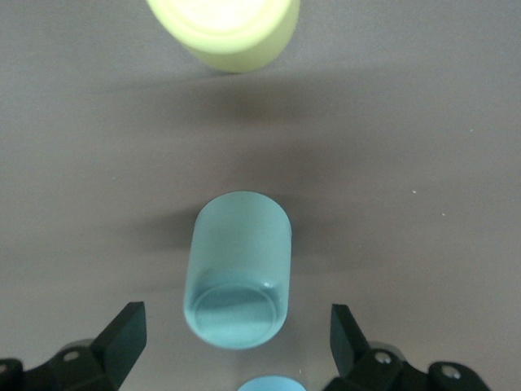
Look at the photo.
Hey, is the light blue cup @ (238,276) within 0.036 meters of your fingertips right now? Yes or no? Yes.
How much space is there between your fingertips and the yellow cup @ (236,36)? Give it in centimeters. Roughly 12.8 centimeters.
